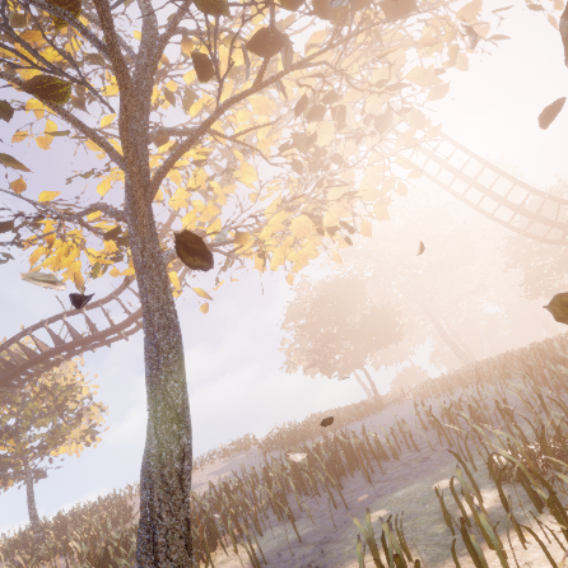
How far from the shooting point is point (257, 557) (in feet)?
29.0

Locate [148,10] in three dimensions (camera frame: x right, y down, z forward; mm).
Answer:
(-1998, -4020, 6152)

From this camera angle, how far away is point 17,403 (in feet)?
77.4

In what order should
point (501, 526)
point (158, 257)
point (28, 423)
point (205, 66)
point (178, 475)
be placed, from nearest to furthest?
1. point (178, 475)
2. point (205, 66)
3. point (158, 257)
4. point (501, 526)
5. point (28, 423)

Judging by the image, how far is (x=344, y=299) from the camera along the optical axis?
118 ft

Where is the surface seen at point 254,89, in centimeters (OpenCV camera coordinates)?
(-35, -228, 487)

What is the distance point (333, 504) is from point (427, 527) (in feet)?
13.2

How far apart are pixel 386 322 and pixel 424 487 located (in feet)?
84.3

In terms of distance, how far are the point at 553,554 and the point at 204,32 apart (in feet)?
28.8

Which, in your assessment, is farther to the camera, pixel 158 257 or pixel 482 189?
pixel 482 189

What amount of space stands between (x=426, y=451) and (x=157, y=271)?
394 inches

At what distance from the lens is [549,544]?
16.1 ft

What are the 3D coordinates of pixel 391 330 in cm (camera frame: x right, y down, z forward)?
(915, 399, 3439)

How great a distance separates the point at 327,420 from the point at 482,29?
7.99 m

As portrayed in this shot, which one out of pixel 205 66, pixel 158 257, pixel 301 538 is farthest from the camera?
pixel 301 538

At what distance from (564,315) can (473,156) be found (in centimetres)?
2181

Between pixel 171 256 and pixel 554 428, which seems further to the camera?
pixel 554 428

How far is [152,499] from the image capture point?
12.4 ft

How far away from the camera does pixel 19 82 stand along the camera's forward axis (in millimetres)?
4691

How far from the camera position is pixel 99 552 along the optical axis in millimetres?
11728

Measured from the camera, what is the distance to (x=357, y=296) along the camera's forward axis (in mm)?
37256

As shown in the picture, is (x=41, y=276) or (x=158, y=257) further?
(x=158, y=257)

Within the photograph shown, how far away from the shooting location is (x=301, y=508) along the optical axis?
36.0 ft
